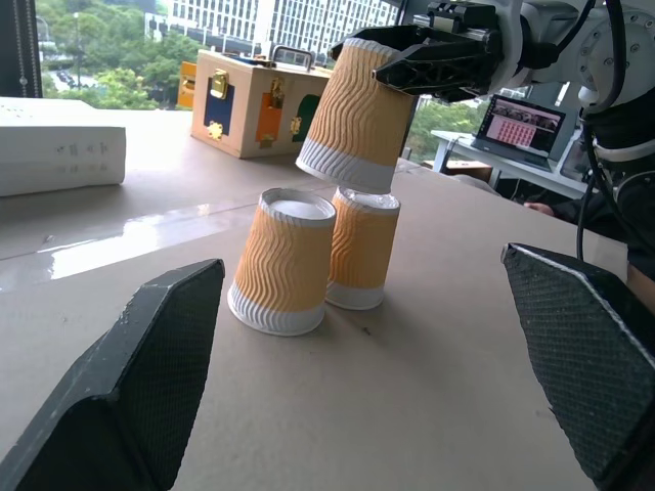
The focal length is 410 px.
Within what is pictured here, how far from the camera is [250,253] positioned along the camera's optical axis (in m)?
0.27

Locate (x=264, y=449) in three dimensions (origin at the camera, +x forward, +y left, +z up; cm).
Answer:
(20.1, 3.2, -10.2)

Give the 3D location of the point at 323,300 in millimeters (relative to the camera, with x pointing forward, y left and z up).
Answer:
(302, 3, -40)

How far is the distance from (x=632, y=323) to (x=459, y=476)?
0.19 meters

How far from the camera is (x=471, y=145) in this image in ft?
4.87

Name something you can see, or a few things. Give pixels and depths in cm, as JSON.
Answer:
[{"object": "held cup", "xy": [358, 113], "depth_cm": 27.0}]

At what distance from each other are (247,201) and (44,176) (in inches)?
7.81

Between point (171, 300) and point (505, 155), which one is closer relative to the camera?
point (171, 300)

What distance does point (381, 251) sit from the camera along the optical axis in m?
0.32

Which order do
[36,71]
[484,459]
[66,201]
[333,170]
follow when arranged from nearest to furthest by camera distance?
[484,459], [333,170], [66,201], [36,71]

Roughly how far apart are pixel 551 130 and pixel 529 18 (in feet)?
4.52

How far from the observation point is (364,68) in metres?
0.27

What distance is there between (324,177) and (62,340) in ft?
0.63

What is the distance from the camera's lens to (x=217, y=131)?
0.60 meters

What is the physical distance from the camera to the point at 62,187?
38.4 cm

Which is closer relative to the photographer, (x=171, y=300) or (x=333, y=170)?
(x=171, y=300)

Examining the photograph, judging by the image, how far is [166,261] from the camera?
33.0 centimetres

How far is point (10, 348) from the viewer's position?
0.717 feet
